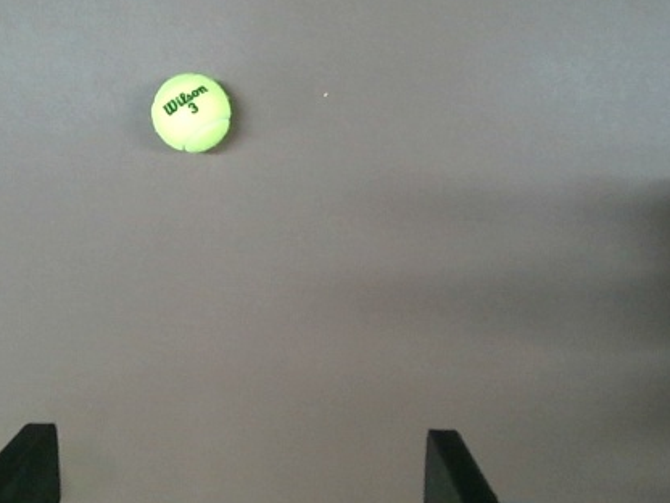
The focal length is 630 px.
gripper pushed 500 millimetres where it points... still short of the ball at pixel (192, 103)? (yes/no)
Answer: No.
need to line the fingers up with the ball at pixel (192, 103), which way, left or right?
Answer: left
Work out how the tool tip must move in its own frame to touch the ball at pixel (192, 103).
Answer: 67 millimetres left, 135 millimetres up, 380 millimetres forward.
